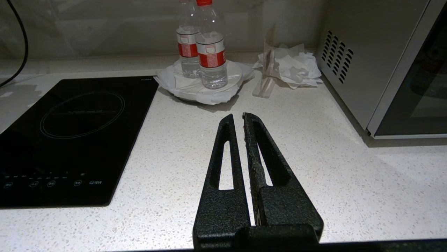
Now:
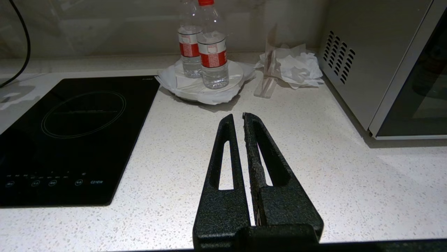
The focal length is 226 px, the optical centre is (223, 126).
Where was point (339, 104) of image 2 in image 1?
[338, 104]
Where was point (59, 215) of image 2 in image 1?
[58, 216]
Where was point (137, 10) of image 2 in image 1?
[135, 10]
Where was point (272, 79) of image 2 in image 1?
[271, 79]
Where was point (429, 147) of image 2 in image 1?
[427, 146]
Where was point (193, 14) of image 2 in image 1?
[192, 15]
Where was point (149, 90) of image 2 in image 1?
[148, 90]
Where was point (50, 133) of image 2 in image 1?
[49, 134]
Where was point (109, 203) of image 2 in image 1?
[107, 204]
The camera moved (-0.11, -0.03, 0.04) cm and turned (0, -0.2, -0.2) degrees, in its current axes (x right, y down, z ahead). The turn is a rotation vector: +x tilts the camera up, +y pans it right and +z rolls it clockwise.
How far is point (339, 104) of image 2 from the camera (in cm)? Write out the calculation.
Match in image 1: (338, 104)
Lens distortion: small
Corrected for the turn = (338, 104) rotated by (0, 0.2, 0.2) degrees = (339, 104)
Parallax in x = 339 − 339 = 0 px, too small to triangulate
Depth ≈ 55.2 cm
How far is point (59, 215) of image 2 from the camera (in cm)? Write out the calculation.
Match in image 1: (58, 216)
Lens distortion: small
Corrected for the turn = (58, 216) rotated by (0, 0.2, 0.2) degrees = (59, 215)
Parallax in x = 59 − 59 = 0 px, too small to triangulate
Depth ≈ 35.3 cm
